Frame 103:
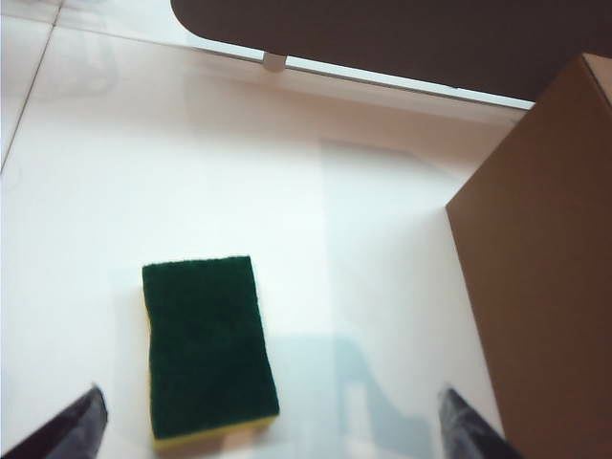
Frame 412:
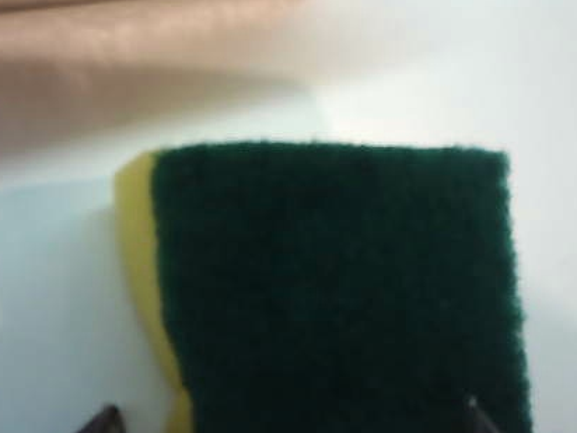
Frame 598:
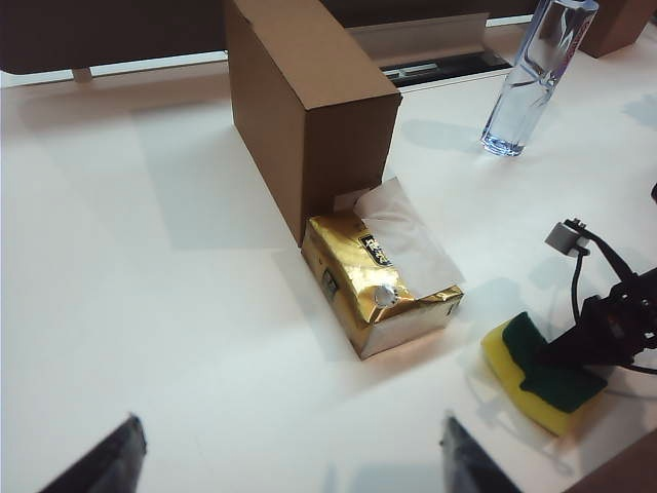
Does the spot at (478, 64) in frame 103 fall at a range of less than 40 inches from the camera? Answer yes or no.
Yes
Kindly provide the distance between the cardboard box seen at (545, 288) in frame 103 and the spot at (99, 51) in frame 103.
16.2 inches
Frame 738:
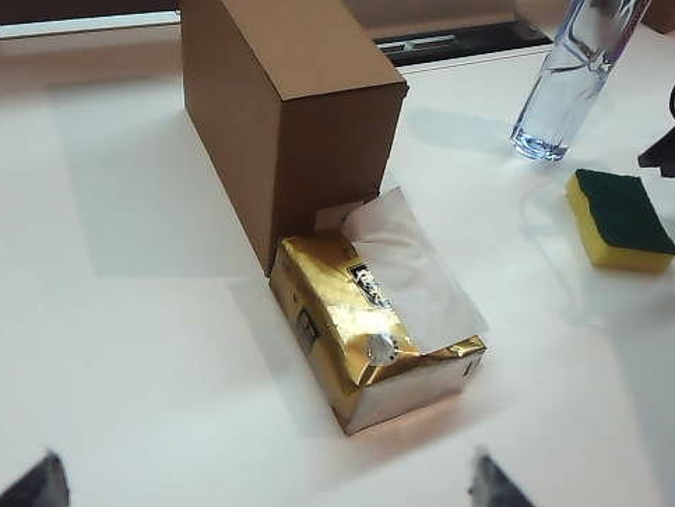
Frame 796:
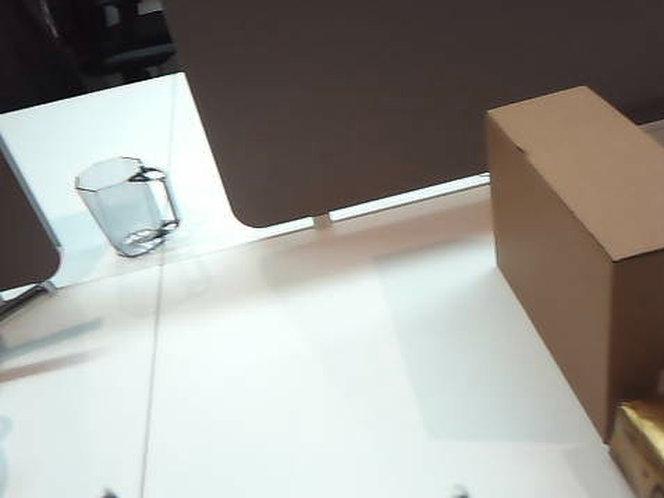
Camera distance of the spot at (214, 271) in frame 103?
11.1 inches
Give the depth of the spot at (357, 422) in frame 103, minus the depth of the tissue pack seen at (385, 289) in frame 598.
-4.6 inches
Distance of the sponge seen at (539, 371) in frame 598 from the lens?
16.6 inches
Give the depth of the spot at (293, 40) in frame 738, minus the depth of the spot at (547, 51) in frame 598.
-5.0 inches
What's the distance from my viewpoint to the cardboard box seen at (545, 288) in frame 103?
11.0 inches
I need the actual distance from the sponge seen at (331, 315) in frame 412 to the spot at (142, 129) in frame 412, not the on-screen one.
1.9 inches
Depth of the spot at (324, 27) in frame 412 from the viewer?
5.4 inches
